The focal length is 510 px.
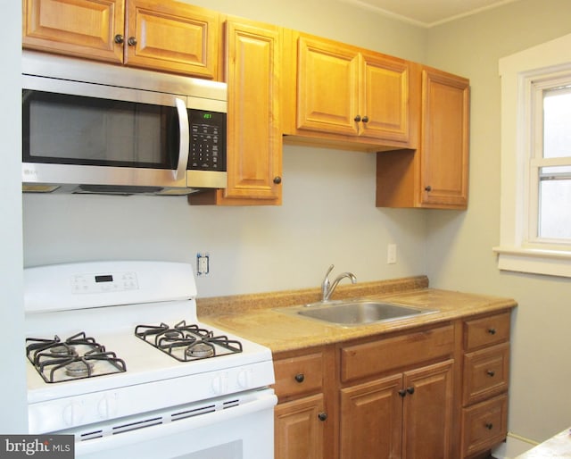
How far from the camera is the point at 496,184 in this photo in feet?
9.83

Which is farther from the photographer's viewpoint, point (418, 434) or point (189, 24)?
point (418, 434)

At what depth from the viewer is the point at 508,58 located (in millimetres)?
2912

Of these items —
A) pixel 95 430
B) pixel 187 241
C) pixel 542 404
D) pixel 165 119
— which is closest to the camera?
pixel 95 430

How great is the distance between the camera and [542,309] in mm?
2801

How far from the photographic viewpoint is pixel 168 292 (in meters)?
2.11

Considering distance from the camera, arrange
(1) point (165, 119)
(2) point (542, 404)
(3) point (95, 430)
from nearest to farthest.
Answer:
1. (3) point (95, 430)
2. (1) point (165, 119)
3. (2) point (542, 404)

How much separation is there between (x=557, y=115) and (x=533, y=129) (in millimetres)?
135

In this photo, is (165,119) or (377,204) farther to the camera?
(377,204)

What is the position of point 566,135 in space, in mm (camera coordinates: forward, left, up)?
(2799, -1528, 512)

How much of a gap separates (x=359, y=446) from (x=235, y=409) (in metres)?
0.79

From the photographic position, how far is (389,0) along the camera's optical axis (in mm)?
2928

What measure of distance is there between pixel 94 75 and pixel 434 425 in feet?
7.01

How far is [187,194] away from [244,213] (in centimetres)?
36

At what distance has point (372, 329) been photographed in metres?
2.16

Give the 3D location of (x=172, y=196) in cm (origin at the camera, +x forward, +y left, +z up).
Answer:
(228, 50, 15)

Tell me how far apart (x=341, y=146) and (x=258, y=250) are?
755 millimetres

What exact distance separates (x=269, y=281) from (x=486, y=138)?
5.11 feet

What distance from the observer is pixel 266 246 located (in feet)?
8.56

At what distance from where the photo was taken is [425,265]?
3.38m

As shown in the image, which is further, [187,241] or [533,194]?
[533,194]

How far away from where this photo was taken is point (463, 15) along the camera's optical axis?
3.12m

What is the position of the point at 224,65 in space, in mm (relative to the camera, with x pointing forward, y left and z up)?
(2055, 244, 654)
